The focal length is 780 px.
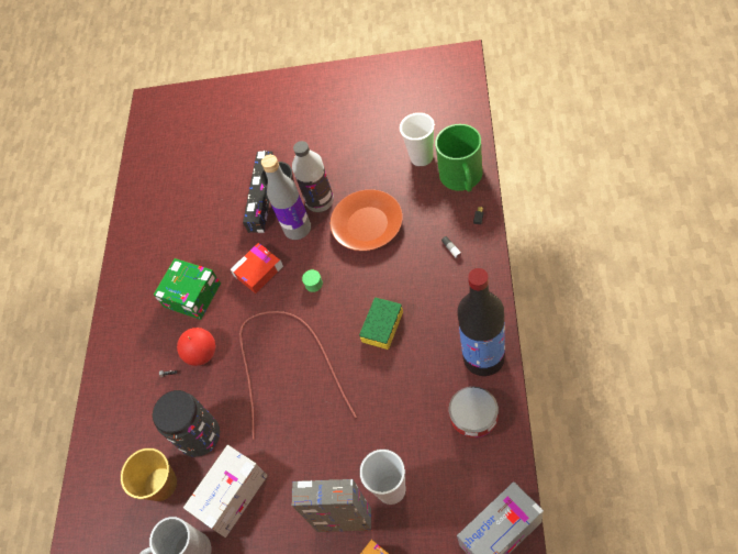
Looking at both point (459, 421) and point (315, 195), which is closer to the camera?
point (459, 421)

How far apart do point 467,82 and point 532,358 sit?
770mm

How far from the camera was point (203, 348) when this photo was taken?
1.485 m

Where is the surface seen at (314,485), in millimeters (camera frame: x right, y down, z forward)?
(-83, 318, 1188)

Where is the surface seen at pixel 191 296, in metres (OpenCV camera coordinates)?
(-0.356, 0.039, 1.547)

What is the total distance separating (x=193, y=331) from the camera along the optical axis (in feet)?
4.914

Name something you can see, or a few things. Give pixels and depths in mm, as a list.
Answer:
- box [257,268]: 1591 mm
- cylinder [312,280]: 1558 mm
- sponge [381,323]: 1482 mm

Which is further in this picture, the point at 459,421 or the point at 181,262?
the point at 181,262

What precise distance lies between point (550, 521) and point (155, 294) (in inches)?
42.86

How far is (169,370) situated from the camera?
1.528 metres

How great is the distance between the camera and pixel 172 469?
1432 mm

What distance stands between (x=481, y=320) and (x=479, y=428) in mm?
211

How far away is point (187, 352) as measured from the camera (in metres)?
1.481

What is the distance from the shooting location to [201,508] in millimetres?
1309

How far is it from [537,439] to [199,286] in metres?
0.977

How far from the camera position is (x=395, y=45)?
9.125 ft

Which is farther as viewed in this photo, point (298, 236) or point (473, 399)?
point (298, 236)

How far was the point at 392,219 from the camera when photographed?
1622mm
